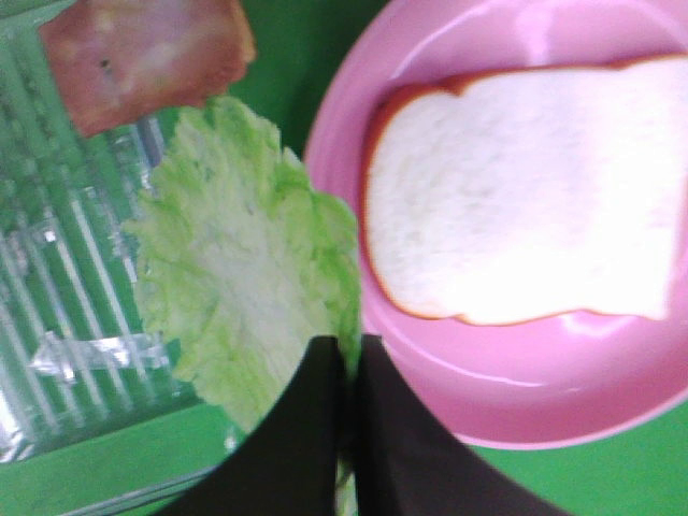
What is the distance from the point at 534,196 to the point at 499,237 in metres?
0.022

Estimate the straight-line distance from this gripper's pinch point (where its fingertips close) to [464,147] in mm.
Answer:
122

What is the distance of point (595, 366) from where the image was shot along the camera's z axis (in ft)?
0.837

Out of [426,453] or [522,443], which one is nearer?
[426,453]

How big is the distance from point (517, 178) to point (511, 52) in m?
0.054

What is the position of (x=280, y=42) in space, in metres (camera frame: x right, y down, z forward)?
(-0.025, -0.078, 0.216)

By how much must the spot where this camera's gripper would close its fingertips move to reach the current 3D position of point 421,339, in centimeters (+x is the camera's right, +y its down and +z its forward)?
(3.8, 1.8, 13.0)

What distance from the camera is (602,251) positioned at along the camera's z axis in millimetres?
233

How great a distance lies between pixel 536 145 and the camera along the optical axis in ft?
0.710

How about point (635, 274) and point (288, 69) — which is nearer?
point (288, 69)

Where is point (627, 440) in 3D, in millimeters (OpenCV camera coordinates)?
(158, 114, 296)

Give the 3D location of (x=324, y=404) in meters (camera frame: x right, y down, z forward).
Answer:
(-0.003, 0.028, 0.087)

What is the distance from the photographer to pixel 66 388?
23.3cm

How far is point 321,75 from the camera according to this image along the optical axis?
0.221 metres

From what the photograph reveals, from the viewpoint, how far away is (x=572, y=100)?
21.8 cm

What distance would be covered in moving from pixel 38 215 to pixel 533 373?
233mm

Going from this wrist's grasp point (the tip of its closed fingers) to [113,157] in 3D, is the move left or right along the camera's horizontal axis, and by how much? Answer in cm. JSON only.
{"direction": "left", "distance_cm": 9.2}

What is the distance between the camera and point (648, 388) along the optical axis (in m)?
0.250

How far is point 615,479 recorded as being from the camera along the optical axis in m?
0.301

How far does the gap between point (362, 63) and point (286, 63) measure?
0.031 metres

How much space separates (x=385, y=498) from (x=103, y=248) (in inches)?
7.64

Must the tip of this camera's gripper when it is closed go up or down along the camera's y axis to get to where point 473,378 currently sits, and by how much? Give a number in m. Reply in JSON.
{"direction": "down", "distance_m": 0.038}

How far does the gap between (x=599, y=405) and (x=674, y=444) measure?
9.4 centimetres

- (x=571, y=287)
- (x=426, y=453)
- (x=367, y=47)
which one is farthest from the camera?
(x=571, y=287)

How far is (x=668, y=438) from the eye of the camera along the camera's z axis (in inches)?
11.85

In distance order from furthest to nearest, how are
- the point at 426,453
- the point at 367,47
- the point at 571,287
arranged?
the point at 571,287
the point at 367,47
the point at 426,453
